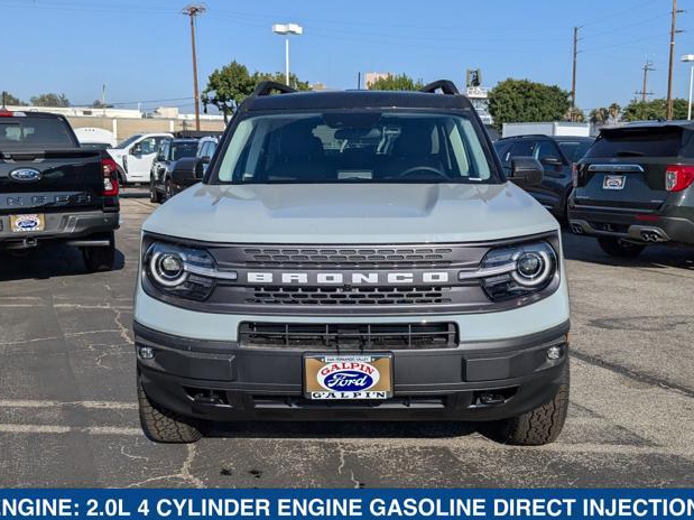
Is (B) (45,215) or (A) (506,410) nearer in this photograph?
(A) (506,410)

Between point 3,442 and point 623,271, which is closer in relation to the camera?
point 3,442

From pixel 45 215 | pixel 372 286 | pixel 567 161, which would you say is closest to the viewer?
pixel 372 286

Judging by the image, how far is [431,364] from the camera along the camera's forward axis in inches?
121

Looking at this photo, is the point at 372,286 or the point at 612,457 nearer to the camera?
the point at 372,286

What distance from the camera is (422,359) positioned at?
3071 millimetres

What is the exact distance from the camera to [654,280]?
892 centimetres

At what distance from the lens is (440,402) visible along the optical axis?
10.5 feet

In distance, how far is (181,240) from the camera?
3.26m

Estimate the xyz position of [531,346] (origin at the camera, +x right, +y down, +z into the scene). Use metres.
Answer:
(0.76, 0.36, 3.19)

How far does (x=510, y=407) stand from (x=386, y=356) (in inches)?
25.2

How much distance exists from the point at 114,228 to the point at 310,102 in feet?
15.3

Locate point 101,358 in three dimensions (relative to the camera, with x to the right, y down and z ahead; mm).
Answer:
(-1805, 721, 5673)

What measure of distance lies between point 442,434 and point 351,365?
1260 mm

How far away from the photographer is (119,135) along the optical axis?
252 ft

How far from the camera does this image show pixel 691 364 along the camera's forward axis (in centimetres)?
547

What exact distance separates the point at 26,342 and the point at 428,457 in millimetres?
3773

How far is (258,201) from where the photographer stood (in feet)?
12.1

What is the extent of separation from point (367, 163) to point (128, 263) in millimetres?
6513

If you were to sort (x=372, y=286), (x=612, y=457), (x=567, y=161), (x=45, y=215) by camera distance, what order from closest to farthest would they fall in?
(x=372, y=286)
(x=612, y=457)
(x=45, y=215)
(x=567, y=161)

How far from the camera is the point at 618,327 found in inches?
259

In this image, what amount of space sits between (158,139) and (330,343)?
22261 millimetres

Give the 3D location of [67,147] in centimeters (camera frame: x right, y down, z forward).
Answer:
(-340, -137, 939)
